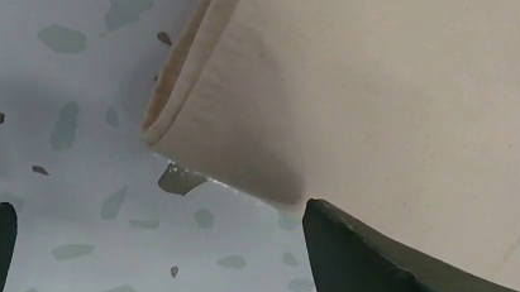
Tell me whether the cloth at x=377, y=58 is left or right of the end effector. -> right
